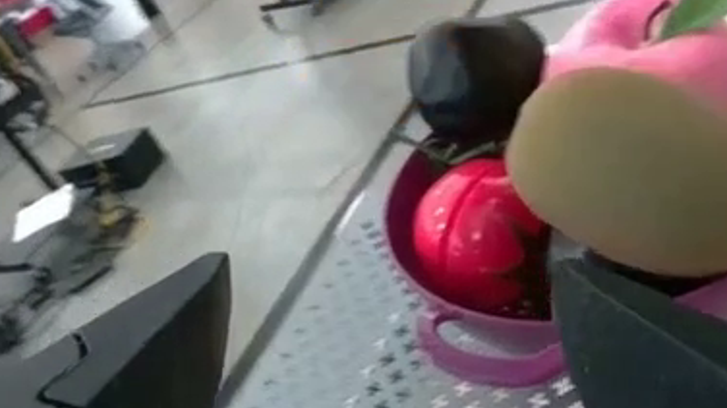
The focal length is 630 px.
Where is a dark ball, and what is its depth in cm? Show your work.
Pixel: (476, 80)
Edge pixels: (473, 17), (479, 143)
Size in the image = sqrt((479 - 473)^2 + (143 - 17)^2) = 126 px
True size ≈ 5.0 cm
Depth = focal length * true size / size in the image = 630 * 5.0 / 126 = 25.0 cm
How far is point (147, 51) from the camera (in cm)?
525.0
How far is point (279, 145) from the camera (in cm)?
289.7
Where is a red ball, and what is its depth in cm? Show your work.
Pixel: (476, 229)
Edge pixels: (416, 208), (533, 250)
Size in the image = sqrt((533 - 416)^2 + (250 - 208)^2) = 124 px
True size ≈ 4.5 cm
Depth = focal length * true size / size in the image = 630 * 4.5 / 124 = 22.9 cm
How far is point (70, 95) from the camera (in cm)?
513.1
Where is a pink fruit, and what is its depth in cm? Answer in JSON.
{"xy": [691, 62], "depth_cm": 19.2}
